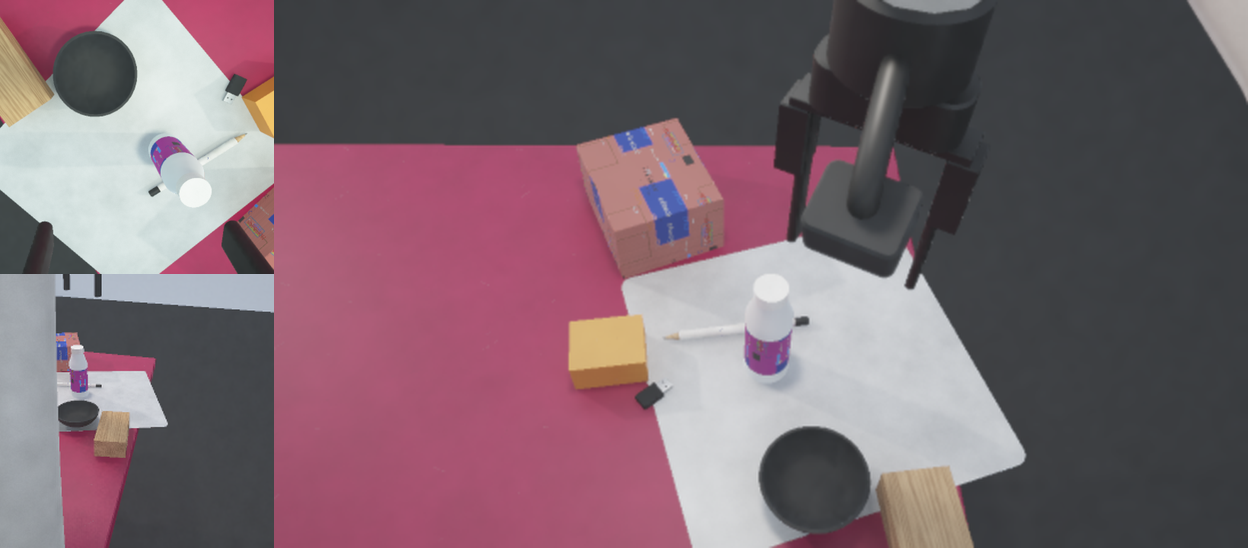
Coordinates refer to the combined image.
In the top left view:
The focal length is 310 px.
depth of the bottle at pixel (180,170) Its depth is about 31.0cm.
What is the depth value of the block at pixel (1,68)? Maybe 32.1cm.
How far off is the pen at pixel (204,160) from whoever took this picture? It's roughly 41.5cm from the lens.
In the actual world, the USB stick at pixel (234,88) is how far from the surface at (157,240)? Just about 23.5cm.
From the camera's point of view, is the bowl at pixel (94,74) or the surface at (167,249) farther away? The surface at (167,249) sits farther back.
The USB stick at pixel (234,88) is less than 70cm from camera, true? Yes
